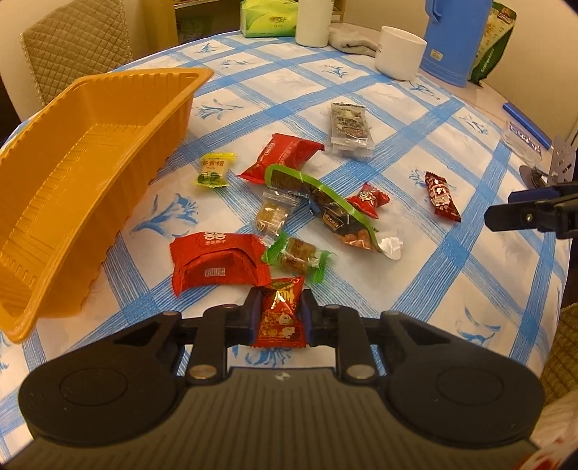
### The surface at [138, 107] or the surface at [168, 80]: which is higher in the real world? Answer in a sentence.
The one that's higher is the surface at [168, 80].

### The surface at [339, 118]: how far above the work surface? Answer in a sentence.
Measured up from the work surface, the surface at [339, 118] is at 2.1 centimetres.

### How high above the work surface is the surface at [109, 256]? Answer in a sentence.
Measured up from the work surface, the surface at [109, 256] is at 0.0 centimetres.

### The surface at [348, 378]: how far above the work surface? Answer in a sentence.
Relative to the work surface, the height of the surface at [348, 378] is 10.2 centimetres.

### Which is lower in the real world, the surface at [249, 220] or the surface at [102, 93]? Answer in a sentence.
Of the surface at [249, 220] and the surface at [102, 93], the surface at [249, 220] is lower.

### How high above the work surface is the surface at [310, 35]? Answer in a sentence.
The surface at [310, 35] is 2.6 centimetres above the work surface.

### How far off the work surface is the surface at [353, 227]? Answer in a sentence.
The surface at [353, 227] is 2.0 centimetres above the work surface.

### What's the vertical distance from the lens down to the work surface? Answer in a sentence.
The lens's height over the work surface is 17.0 centimetres.

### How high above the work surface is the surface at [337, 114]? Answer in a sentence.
Measured up from the work surface, the surface at [337, 114] is at 2.0 centimetres.

